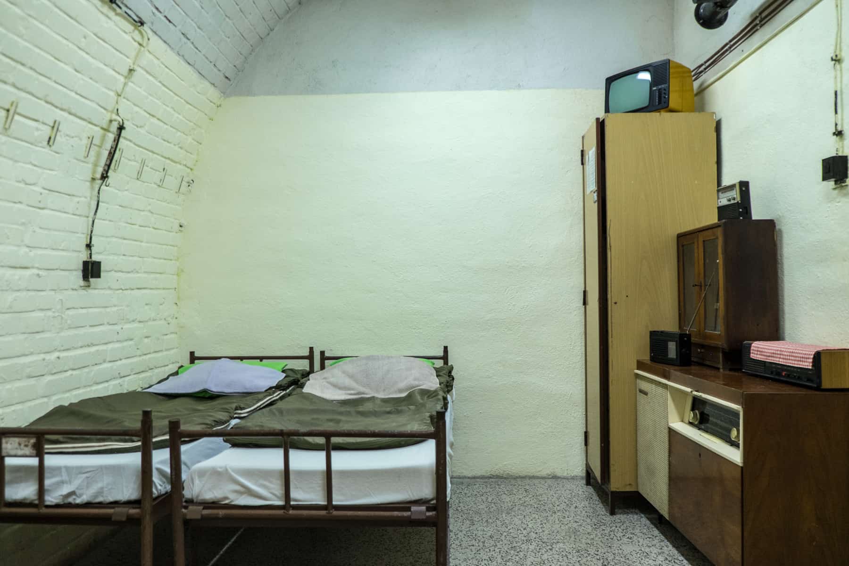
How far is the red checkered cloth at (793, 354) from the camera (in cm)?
202.0
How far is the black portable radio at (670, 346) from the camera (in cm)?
262.5
